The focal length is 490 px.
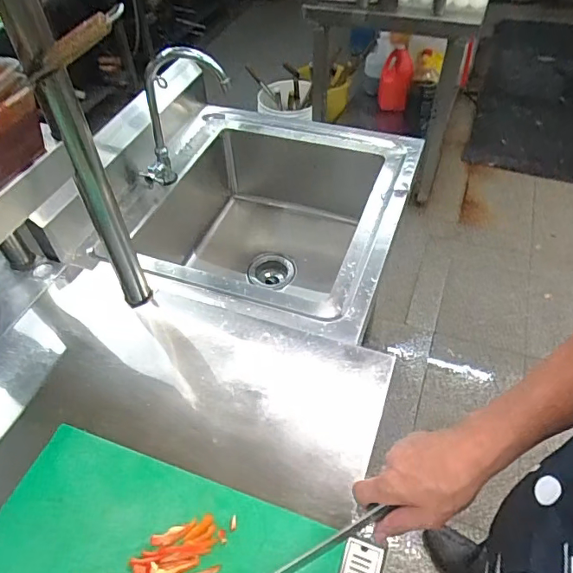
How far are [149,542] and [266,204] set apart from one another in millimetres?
864

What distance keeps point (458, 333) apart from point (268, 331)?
3.503 feet

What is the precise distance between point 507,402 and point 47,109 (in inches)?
22.48

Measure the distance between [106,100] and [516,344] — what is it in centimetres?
230.0

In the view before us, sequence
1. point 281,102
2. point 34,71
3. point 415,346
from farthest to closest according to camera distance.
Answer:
point 281,102 → point 415,346 → point 34,71

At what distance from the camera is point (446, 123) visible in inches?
85.67

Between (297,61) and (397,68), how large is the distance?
0.457m

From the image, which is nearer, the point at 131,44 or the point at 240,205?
the point at 240,205

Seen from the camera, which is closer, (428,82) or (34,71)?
(34,71)

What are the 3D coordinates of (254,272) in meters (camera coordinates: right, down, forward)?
(-0.074, -0.034, 1.135)

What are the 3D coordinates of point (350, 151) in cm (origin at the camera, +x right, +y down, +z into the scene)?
(14.7, -31.0, 110.6)

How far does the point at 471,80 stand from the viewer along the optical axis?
2.442 m

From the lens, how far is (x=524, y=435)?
1.440 ft

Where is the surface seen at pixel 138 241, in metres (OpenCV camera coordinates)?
(-0.407, -0.126, 1.335)

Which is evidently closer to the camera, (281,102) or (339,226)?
(339,226)

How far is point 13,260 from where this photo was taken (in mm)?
862

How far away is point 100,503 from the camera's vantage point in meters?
0.576

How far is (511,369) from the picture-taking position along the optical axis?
60.96 inches

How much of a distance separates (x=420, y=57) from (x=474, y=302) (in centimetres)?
120.0

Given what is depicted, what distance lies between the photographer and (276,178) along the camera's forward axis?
125.8 cm

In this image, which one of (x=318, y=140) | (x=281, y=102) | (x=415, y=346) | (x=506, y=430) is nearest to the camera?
(x=506, y=430)

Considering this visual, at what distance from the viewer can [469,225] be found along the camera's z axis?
6.380 ft

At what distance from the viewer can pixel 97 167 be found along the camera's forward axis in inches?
24.52
